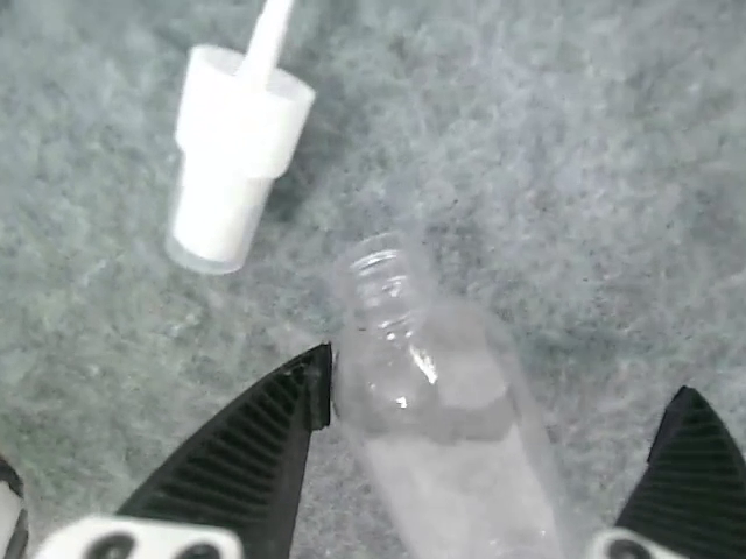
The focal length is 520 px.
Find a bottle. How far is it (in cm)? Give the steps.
Position in the image: (436, 410)
Opposite edges: (352, 443), (523, 378)
Size in pixels = sqrt((523 - 352)^2 + (443 - 378)^2) = 183 px
Real size: about 4.9 cm
Distance = focal length * real size / size in pixels = 520 * 4.9 / 183 = 13.9 cm
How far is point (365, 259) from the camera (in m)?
0.131
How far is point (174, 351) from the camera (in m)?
0.144
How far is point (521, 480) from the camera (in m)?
0.145
